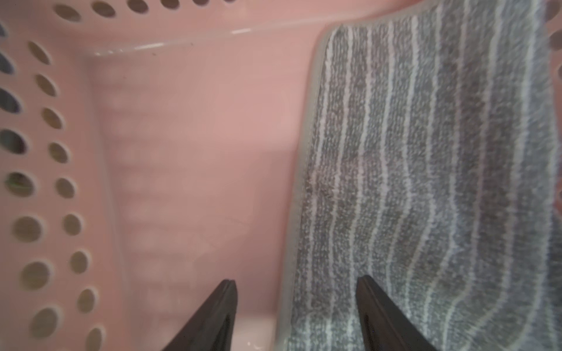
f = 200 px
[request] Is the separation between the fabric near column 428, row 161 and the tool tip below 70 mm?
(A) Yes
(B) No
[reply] B
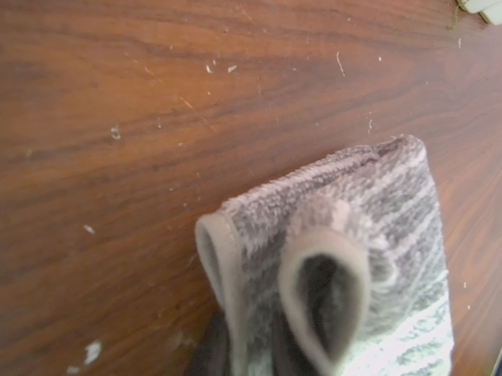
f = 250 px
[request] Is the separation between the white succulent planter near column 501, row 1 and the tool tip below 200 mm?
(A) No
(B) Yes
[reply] A
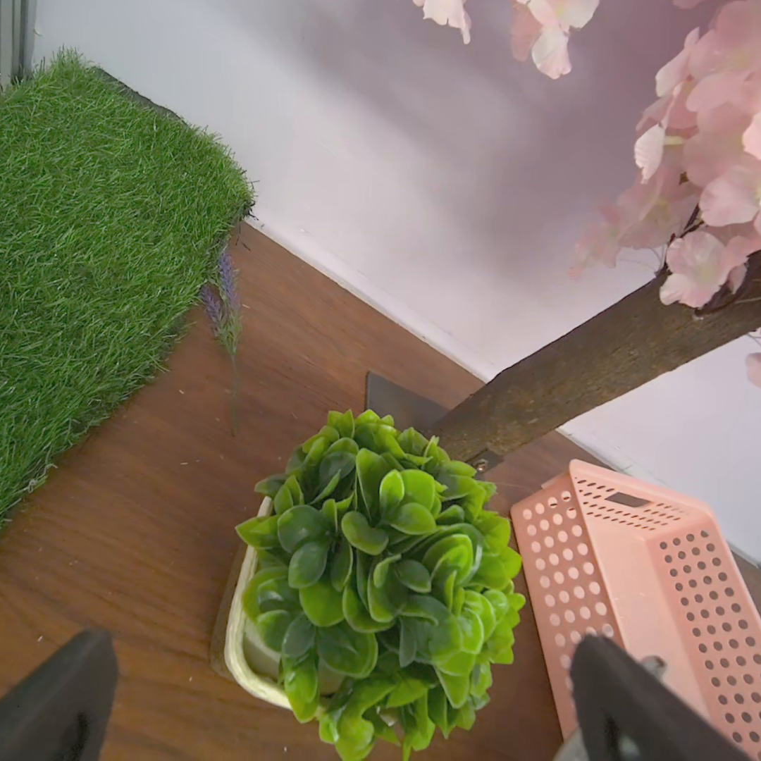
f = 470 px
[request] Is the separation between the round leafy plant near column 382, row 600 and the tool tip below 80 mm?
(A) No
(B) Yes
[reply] A
